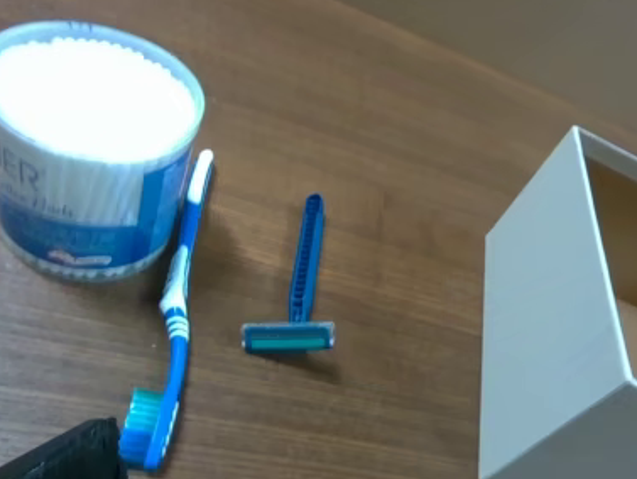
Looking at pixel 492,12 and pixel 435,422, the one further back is pixel 492,12.
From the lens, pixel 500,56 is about 58.5 cm away.
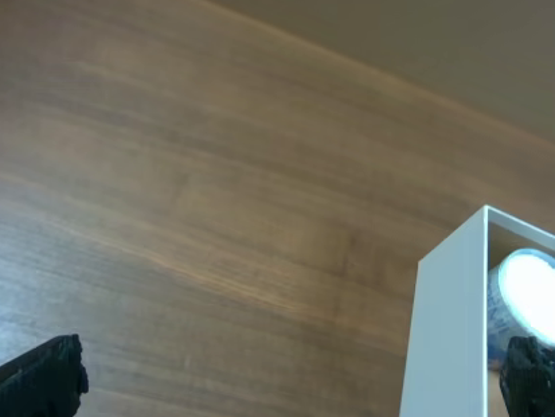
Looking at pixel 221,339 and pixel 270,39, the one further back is pixel 270,39.
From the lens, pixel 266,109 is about 48.5 cm away.
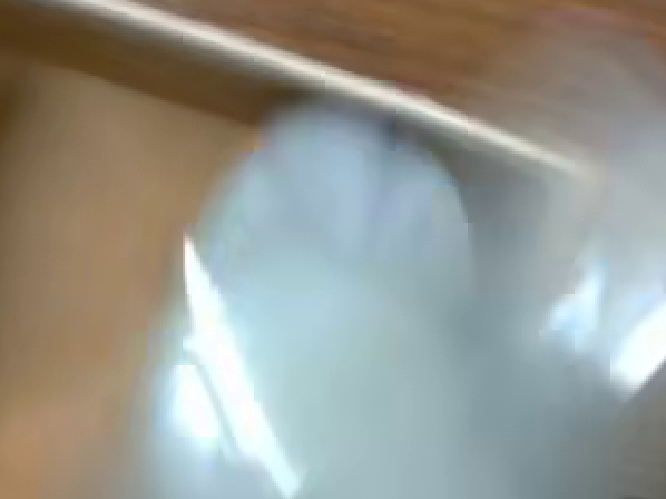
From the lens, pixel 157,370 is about 21.5 cm away.
